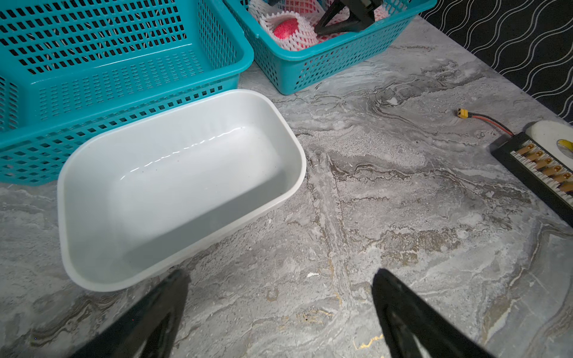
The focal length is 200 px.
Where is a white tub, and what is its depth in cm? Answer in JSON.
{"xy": [168, 182], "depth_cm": 27.3}
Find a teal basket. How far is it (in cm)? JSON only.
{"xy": [102, 62], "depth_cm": 35.7}
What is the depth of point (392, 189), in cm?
29.8
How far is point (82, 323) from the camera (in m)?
0.20
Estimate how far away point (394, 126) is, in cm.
35.5
